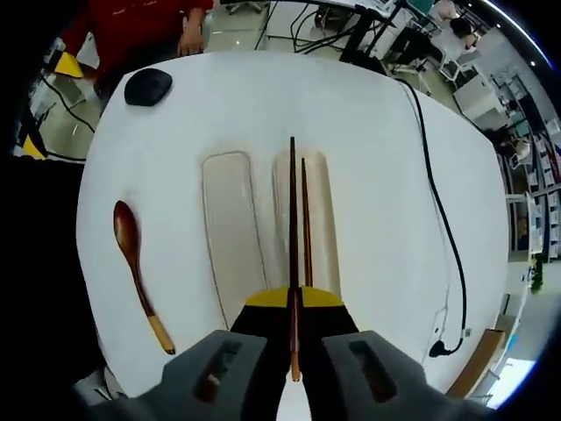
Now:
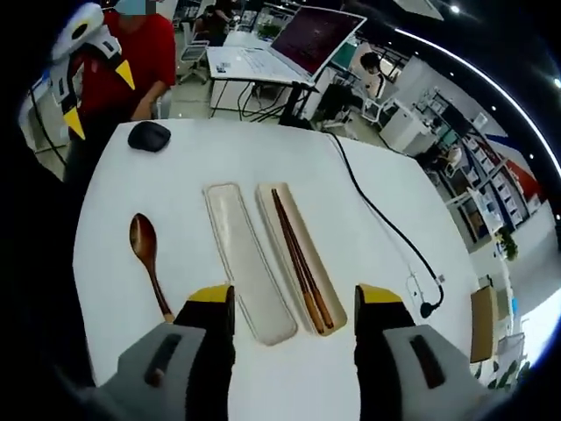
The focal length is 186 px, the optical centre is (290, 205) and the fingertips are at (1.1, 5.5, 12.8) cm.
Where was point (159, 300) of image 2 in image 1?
[142, 298]
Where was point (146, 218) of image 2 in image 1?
[128, 206]
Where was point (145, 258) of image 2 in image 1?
[127, 252]
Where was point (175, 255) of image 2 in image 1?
[159, 249]
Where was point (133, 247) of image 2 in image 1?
[116, 238]
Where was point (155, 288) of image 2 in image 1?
[139, 287]
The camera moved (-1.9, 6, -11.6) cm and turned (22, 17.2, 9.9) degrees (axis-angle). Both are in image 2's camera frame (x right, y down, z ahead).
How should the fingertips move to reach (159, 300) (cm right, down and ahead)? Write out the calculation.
In image 1: (142, 298)
Lens distortion: too large to triangulate
Depth ≈ 15.1 cm
Right of the camera ≈ -15.0 cm
Down from the camera ≈ 10.9 cm
Offset = (right, down, depth) - fingertips = (-15.0, 10.9, 15.1) - (1.1, 5.5, 12.8) = (-16.1, 5.4, 2.3) cm
Would closing now pinch that exact spot? no
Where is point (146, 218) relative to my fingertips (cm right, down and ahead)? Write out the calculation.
In image 1: (128, 206)
Lens distortion: too large to triangulate
Depth ≈ 18.8 cm
Right of the camera ≈ -18.7 cm
Down from the camera ≈ 1.8 cm
Offset = (right, down, depth) - fingertips = (-18.7, 1.8, 18.8) - (1.1, 5.5, 12.8) = (-19.8, -3.7, 6.0) cm
Would closing now pinch that exact spot? no
